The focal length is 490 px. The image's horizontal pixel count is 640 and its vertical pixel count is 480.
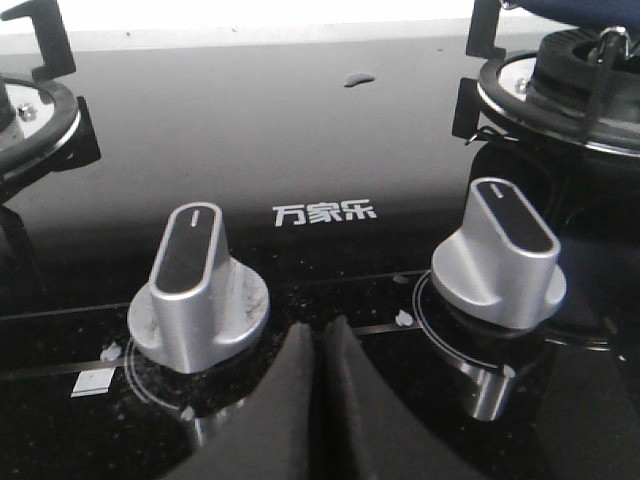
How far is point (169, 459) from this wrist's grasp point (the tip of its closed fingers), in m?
0.055

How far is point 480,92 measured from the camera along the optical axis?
13.85 inches

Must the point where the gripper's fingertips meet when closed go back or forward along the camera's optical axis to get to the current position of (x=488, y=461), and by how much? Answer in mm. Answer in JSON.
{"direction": "forward", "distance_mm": 19}

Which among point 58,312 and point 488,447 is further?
point 58,312

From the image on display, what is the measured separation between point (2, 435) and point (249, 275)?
0.271 feet

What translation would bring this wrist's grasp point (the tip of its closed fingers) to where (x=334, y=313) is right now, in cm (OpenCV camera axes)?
(0.5, 0.1, 6.2)

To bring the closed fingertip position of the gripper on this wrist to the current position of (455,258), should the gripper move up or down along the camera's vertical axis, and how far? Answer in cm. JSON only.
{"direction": "up", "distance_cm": 2.0}

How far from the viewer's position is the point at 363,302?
18.2 centimetres

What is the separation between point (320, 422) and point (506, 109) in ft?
0.905

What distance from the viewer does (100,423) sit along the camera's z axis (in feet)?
0.471

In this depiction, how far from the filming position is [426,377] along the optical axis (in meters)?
0.156

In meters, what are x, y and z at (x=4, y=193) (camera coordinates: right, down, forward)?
(-0.159, -0.013, 0.251)

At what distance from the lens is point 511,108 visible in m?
0.320

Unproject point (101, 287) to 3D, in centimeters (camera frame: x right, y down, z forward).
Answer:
(-8.4, 2.6, 19.1)

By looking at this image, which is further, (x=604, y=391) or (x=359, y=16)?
(x=359, y=16)

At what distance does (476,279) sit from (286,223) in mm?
97

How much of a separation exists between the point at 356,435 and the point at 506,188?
12.3cm

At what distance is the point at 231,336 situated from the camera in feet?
0.463

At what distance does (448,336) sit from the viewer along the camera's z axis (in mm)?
169

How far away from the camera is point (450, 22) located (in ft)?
1.776

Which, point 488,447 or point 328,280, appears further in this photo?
point 328,280

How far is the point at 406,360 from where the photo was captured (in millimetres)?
161

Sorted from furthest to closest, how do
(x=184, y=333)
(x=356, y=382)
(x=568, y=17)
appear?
(x=568, y=17) > (x=184, y=333) > (x=356, y=382)

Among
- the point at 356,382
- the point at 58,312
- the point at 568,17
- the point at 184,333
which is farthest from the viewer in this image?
the point at 568,17

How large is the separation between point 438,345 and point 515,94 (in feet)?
0.769

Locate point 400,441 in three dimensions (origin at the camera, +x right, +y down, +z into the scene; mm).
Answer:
(11, 31, 70)

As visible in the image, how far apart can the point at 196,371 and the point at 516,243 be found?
0.099m
